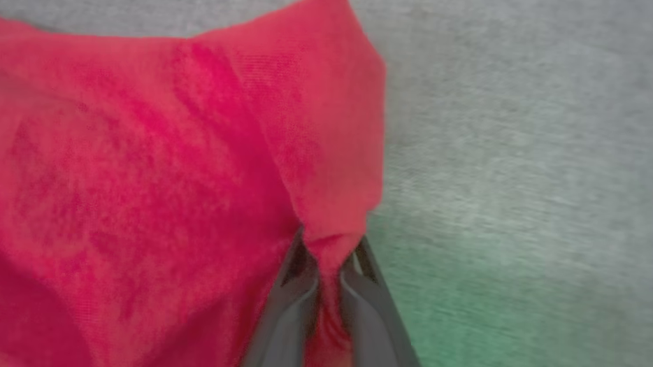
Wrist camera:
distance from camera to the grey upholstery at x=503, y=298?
104mm
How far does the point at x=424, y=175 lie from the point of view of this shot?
109mm
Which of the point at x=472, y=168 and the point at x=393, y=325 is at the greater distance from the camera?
the point at x=472, y=168
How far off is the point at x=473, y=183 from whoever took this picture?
108mm
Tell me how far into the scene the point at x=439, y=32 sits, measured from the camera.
114mm
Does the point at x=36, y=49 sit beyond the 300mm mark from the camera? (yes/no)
no
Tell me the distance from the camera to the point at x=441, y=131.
110mm
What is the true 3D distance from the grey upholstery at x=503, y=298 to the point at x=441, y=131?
53mm
